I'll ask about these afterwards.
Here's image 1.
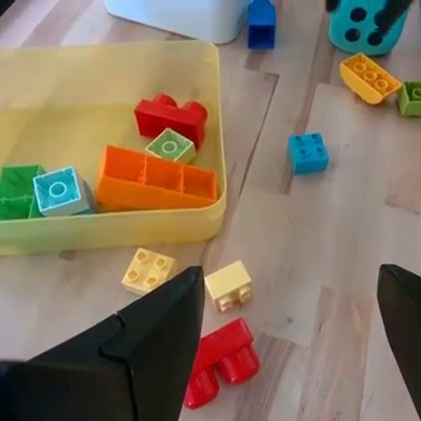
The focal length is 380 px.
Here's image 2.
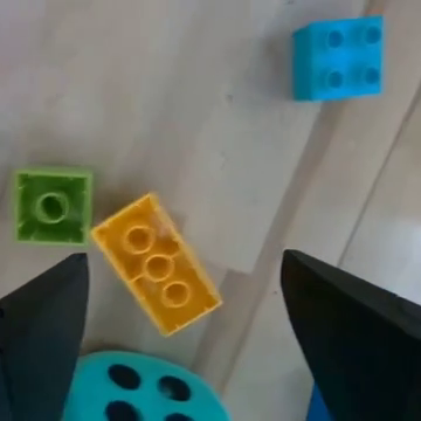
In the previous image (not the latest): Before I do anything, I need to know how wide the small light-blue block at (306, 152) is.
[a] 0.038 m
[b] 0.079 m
[a] 0.038 m

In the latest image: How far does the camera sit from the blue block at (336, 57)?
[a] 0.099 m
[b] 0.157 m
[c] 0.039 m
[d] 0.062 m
[b] 0.157 m

